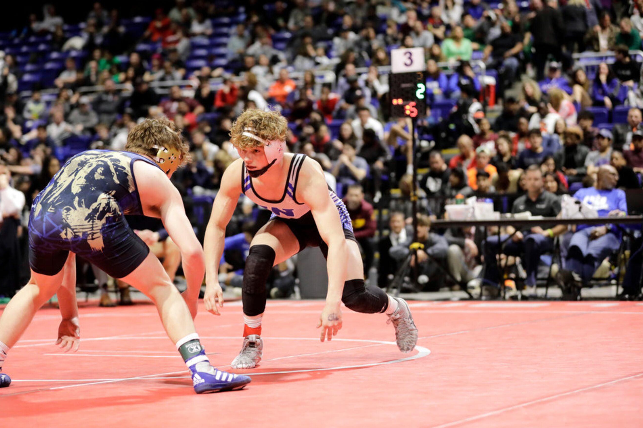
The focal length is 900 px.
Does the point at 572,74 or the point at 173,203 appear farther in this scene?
the point at 572,74

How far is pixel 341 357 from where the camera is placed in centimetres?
546

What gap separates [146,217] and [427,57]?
7524mm

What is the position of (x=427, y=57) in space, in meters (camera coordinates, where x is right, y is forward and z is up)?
(1.82, 15.35, 2.67)

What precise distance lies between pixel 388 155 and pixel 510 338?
7.52 metres

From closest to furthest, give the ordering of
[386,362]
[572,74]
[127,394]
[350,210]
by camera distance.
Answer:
[127,394] < [386,362] < [350,210] < [572,74]

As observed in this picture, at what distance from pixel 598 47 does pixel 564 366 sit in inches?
421

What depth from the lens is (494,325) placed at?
720 centimetres

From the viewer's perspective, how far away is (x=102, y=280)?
35.1 ft

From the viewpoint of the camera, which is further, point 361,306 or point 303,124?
point 303,124

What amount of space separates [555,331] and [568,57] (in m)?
8.50

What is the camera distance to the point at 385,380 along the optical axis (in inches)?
174

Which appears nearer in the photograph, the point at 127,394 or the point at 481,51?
the point at 127,394

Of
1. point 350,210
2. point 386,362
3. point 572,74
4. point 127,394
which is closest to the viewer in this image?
point 127,394

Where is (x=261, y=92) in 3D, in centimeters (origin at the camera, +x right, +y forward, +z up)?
(-110, 1644, 223)

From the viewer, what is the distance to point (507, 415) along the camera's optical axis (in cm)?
341

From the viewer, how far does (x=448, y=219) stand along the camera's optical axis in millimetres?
10437

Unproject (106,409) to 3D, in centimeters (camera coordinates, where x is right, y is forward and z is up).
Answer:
(-90, 378, -82)

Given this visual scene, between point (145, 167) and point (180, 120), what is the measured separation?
1150 cm

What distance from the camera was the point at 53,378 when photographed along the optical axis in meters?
4.82

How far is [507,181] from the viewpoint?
38.8 ft

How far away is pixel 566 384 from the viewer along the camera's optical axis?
4116mm

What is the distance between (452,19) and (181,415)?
44.5 feet
